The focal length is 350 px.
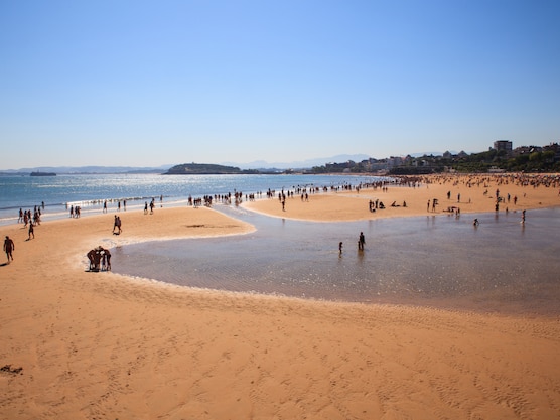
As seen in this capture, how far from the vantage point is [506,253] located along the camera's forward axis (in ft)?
66.2

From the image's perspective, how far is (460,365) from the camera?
7.98m

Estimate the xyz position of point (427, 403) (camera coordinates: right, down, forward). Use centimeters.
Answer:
(275, 362, 658)

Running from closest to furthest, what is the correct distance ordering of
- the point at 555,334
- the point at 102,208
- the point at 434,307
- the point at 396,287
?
the point at 555,334
the point at 434,307
the point at 396,287
the point at 102,208

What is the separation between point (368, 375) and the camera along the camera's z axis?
24.5 feet

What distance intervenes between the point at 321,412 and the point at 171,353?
390 centimetres

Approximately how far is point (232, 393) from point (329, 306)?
226 inches

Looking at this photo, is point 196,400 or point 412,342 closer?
point 196,400

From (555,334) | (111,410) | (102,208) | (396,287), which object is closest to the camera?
(111,410)

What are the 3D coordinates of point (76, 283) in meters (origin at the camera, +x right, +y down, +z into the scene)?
(-8.36, 3.01, 13.83)

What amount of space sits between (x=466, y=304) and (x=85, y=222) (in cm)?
3187

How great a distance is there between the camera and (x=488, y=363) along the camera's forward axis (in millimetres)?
8141

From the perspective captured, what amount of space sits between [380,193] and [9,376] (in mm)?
66327

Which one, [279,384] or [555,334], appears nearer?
[279,384]

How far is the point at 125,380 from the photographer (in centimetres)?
702

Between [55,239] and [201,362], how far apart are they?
21.3 metres

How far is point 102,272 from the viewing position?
15813 mm

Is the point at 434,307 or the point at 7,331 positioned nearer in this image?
the point at 7,331

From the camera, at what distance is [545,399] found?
271 inches

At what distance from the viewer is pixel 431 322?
10.5m

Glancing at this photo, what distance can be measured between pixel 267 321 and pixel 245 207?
38417 mm

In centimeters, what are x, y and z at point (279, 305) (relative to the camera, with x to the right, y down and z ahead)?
(-3, 326, 1176)

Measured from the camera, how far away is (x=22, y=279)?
14.2m
